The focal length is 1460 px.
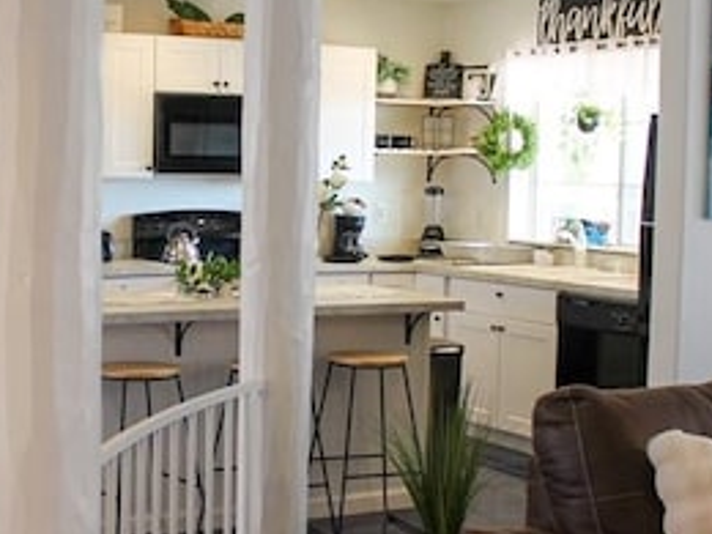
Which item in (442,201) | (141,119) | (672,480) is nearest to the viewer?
(672,480)

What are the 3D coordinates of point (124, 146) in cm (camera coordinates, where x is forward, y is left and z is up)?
(749, 119, 62)

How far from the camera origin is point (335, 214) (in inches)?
328

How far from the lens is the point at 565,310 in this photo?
276 inches

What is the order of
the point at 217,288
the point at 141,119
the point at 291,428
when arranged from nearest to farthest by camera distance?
the point at 291,428
the point at 217,288
the point at 141,119

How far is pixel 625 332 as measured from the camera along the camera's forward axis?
6.66 meters

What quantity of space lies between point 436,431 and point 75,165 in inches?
45.2

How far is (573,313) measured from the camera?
6954 millimetres

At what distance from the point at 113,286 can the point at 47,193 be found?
4980 mm

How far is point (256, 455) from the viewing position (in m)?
4.06

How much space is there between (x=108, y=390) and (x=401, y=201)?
143 inches

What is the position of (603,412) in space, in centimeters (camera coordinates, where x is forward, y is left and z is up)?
(348, -57, -34)

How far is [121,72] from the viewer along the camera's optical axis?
7464mm

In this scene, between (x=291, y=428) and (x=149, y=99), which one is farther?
(x=149, y=99)

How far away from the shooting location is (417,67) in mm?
8772

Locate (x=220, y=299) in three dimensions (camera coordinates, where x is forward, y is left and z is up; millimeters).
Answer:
(5560, 517, -125)

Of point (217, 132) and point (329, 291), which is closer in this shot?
point (329, 291)

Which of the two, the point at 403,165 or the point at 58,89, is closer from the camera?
the point at 58,89

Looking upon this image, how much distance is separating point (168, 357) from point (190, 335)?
0.40 ft

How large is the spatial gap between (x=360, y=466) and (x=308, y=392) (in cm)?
187

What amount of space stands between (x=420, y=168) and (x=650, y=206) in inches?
112

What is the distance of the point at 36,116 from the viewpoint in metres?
2.19

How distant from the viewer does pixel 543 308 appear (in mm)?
7144
